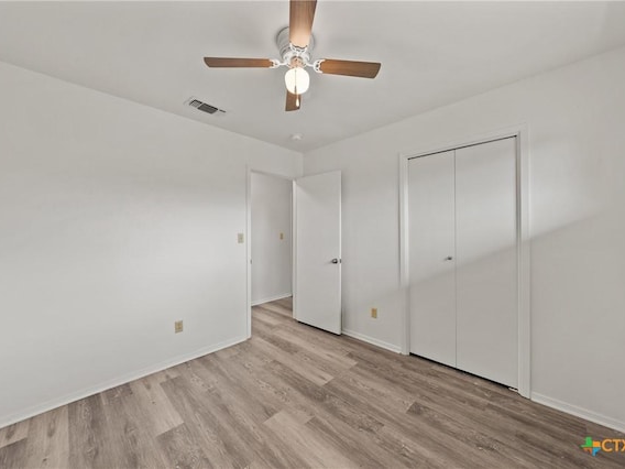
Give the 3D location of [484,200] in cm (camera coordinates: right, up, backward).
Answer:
(146, 28, -215)

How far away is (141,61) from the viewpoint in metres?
1.82

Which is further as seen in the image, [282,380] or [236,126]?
[236,126]

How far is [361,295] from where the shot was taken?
3.06m

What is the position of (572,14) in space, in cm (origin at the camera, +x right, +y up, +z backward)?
(140, 118, -134)

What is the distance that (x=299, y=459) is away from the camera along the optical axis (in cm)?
149

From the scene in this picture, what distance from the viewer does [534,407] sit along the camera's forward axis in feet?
5.95

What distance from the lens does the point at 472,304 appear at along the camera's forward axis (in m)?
2.23

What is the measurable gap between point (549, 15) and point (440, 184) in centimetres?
128

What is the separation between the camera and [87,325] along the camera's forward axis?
2.18 meters

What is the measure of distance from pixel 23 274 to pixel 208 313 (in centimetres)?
143

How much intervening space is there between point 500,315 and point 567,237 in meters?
0.76

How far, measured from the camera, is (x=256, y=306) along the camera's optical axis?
14.8ft

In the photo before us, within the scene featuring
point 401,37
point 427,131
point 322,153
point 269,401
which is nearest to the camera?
point 401,37

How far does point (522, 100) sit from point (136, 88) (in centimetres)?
303

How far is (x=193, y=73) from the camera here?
76.4 inches

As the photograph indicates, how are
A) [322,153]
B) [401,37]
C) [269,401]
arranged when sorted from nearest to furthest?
1. [401,37]
2. [269,401]
3. [322,153]

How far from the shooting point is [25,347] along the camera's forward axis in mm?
1942

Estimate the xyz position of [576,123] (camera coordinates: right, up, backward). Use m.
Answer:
(1.82, 0.76, -1.71)

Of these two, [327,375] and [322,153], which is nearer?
[327,375]

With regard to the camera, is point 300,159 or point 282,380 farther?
point 300,159

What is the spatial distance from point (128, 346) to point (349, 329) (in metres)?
2.23

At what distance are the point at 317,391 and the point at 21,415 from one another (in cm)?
206
